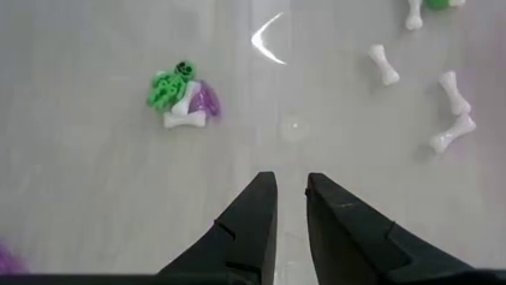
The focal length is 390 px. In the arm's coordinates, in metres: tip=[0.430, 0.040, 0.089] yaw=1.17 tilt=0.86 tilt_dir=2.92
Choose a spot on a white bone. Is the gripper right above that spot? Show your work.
White bone: at (463, 126)
Spot straight below the gripper: (322, 251)
Offset right in the image ≈ 0.073 m
Offset up in the image ≈ 0.057 m
Image right, in the arm's axes = (cos(yaw), sin(yaw)) = (cos(1.17), sin(1.17)) = (0.390, 0.921)
Image up, in the arm's axes = (-sin(yaw), cos(yaw)) = (-0.921, 0.390)
Move = offset right × image right + offset up × image up = 0.073 × (0.390, 0.921) + 0.057 × (-0.921, 0.390) = (-0.024, 0.089) m
Goal = tip + move = (0.430, 0.040) + (-0.024, 0.089) = (0.406, 0.129) m
Distance to move = √((-0.024)² + 0.089²) = 0.092 m
Lined up (within 0.02 m)? 0.092 ≥ 0.02, so no
